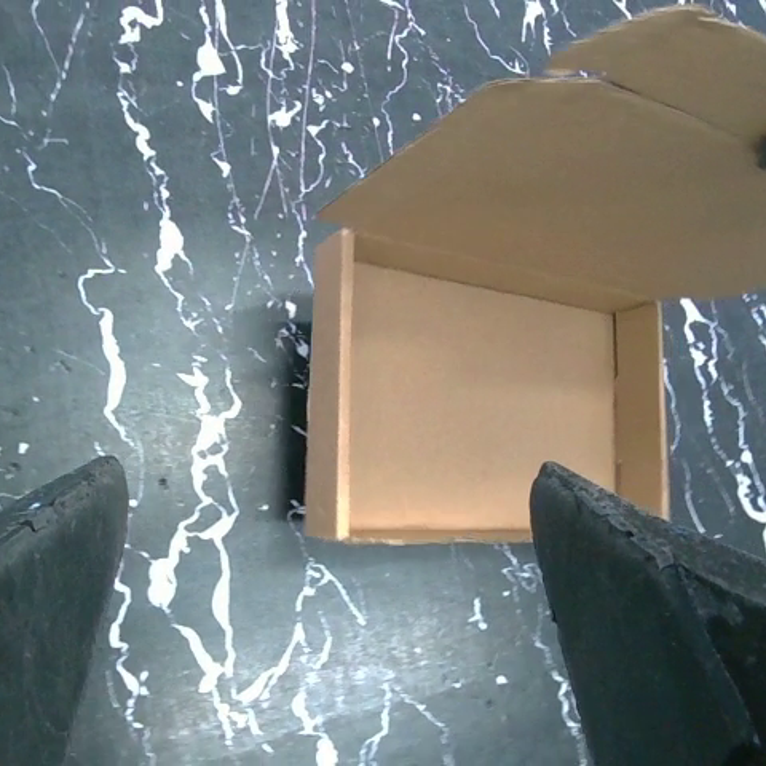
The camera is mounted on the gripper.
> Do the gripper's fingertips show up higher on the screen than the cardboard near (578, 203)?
No.
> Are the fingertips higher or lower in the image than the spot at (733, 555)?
Higher.
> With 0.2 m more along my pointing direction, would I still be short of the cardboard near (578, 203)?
No.
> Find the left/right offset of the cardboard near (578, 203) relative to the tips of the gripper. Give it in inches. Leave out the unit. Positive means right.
3.5
